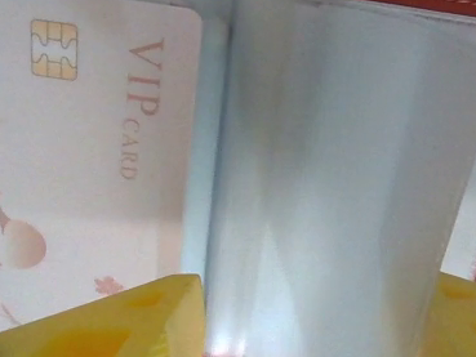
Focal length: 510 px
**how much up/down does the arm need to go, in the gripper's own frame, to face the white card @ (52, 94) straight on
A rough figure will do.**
32 mm up

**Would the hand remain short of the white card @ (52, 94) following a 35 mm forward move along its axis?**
no

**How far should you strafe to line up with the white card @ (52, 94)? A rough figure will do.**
49 mm to the left

